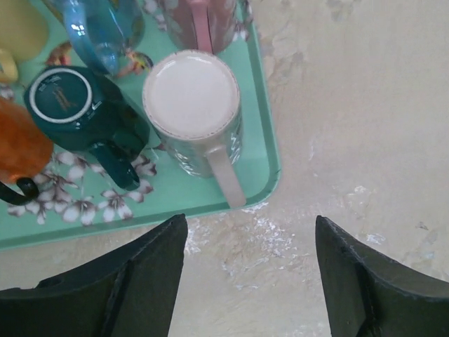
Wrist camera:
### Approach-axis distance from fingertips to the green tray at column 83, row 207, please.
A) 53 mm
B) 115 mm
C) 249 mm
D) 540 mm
B) 115 mm

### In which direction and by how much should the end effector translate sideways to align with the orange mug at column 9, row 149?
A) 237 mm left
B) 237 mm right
A) 237 mm left

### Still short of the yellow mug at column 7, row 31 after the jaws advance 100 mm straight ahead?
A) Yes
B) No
A) Yes

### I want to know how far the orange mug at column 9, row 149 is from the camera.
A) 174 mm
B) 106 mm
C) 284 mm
C) 284 mm

